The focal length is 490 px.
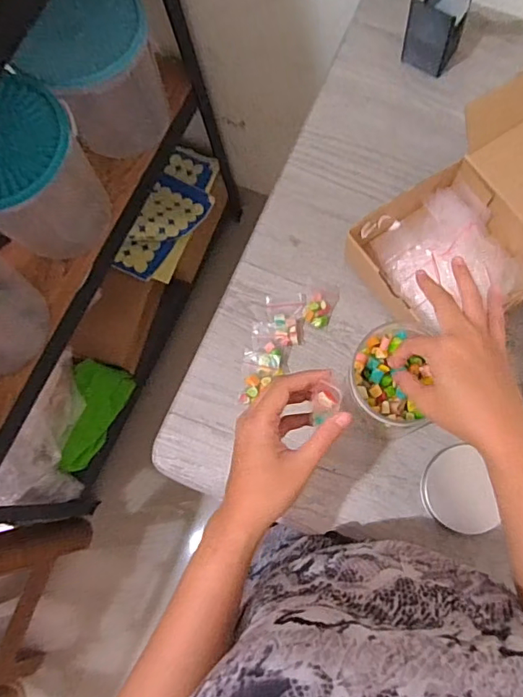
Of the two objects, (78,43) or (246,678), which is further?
(78,43)

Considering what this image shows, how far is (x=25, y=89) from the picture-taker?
29.61 inches

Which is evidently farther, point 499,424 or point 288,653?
point 499,424

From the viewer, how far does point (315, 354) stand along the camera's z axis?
1.774ft

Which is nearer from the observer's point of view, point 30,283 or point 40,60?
point 40,60

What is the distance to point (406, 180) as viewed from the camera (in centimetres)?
58.7

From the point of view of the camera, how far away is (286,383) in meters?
0.366

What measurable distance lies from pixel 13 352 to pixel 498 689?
35.45 inches

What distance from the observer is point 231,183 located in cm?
129.6

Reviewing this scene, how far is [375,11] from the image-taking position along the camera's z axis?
26.01 inches

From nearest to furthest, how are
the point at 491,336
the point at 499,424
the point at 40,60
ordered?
the point at 499,424 → the point at 491,336 → the point at 40,60

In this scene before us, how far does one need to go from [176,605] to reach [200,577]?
2.7 cm

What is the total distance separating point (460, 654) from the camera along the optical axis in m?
0.238

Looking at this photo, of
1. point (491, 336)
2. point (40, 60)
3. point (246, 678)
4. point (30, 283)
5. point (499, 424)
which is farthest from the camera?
point (30, 283)

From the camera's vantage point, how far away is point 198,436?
1.750ft

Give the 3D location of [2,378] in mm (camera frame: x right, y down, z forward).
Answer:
(-424, 59, 904)

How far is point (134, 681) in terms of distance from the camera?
33.8 cm

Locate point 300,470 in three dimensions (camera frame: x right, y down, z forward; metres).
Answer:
(0.032, 0.093, 0.354)

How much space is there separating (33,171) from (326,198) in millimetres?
453

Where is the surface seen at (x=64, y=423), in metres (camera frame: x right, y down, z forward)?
(-0.420, 0.176, 1.154)

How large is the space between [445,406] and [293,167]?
385 millimetres

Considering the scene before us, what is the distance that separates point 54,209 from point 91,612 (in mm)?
1013

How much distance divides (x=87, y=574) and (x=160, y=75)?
1.161 meters
